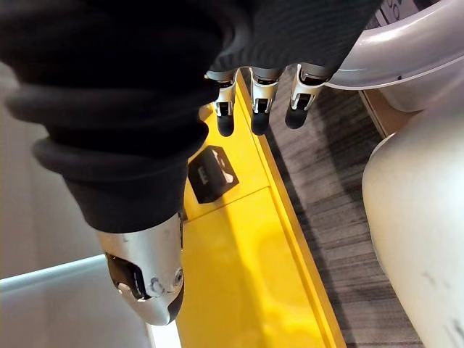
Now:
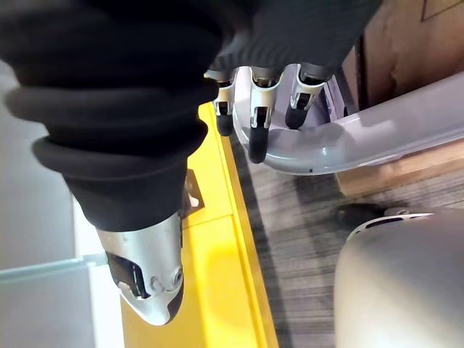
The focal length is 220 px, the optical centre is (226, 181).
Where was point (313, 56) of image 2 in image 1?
on the gripper
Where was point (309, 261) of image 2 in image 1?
[353, 228]
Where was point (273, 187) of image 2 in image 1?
[305, 157]
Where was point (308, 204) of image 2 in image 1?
[346, 169]
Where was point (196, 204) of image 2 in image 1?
[230, 180]
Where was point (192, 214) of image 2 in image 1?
[227, 191]
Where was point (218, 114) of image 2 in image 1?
on the gripper
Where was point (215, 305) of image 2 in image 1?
[263, 278]
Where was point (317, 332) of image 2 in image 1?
[370, 299]
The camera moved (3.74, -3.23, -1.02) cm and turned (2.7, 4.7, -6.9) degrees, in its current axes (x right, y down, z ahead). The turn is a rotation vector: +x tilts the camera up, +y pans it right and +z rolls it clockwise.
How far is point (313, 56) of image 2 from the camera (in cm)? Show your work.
In image 1: it moves with the camera, so can't triangulate
Depth by eye ≈ 7.8 cm
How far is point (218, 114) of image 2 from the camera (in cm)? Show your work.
In image 1: it moves with the camera, so can't triangulate
Depth by eye ≈ 14.7 cm
